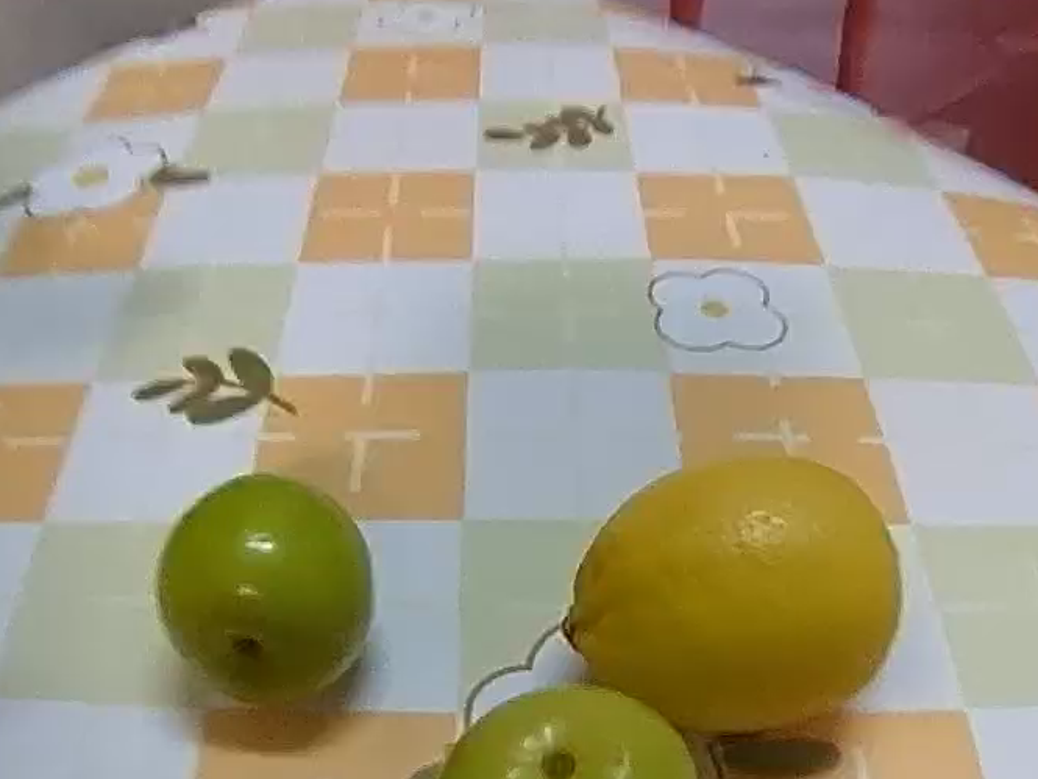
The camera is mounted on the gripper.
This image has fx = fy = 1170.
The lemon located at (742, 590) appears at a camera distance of 8.1 inches.
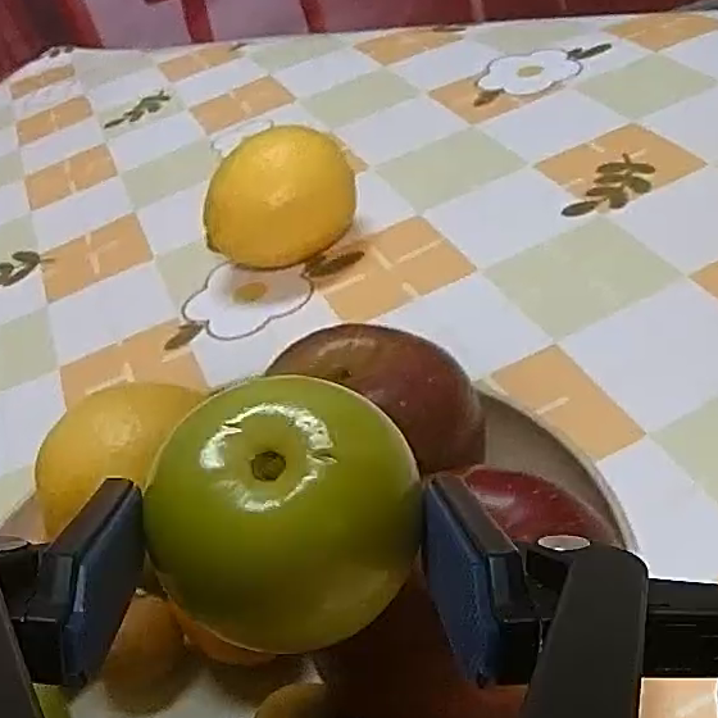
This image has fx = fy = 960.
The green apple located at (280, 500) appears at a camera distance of 5.0 inches.
